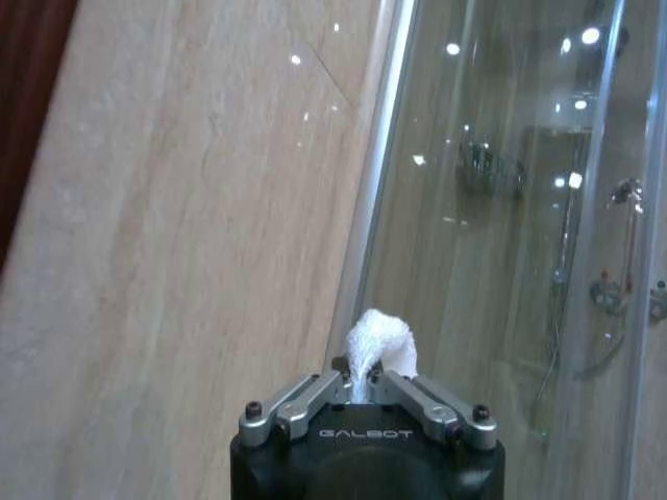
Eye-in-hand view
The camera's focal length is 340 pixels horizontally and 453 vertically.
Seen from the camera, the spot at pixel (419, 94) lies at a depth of 0.71 metres.
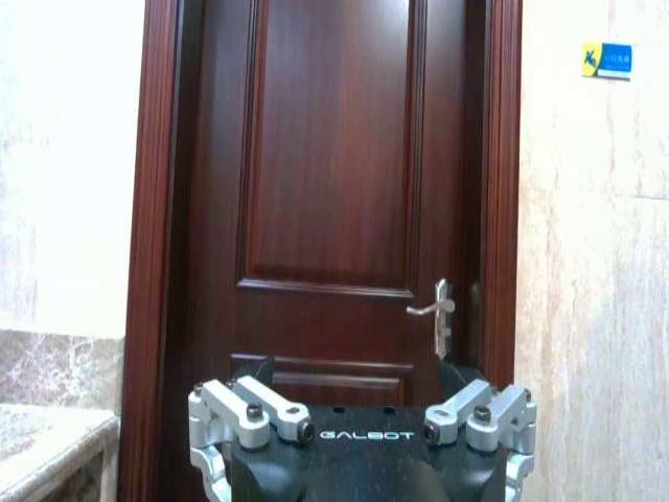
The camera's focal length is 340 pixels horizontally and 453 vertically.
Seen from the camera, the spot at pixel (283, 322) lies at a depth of 0.78 metres.
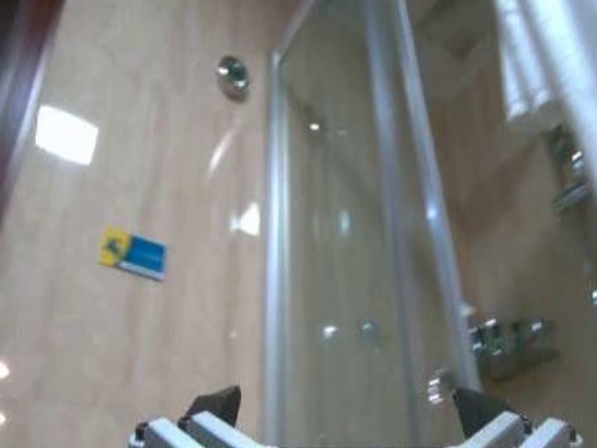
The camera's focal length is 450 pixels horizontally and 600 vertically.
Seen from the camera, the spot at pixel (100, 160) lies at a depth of 0.93 metres.
